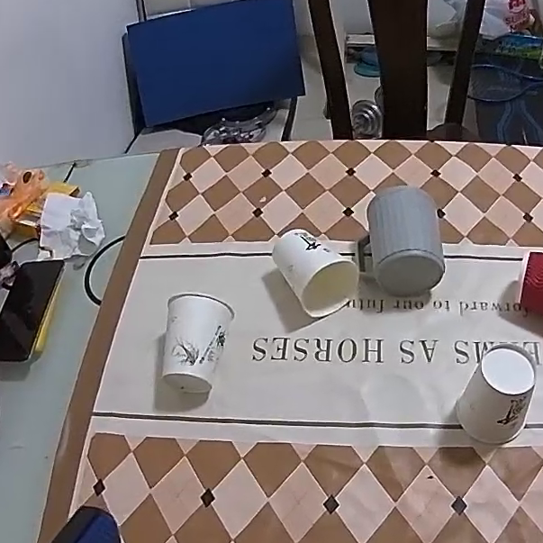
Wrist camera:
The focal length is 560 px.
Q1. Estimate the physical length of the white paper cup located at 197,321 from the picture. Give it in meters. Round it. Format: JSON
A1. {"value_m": 0.09}

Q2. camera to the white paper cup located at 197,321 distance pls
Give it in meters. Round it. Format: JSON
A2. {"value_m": 0.48}

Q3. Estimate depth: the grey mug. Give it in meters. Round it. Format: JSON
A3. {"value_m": 0.50}

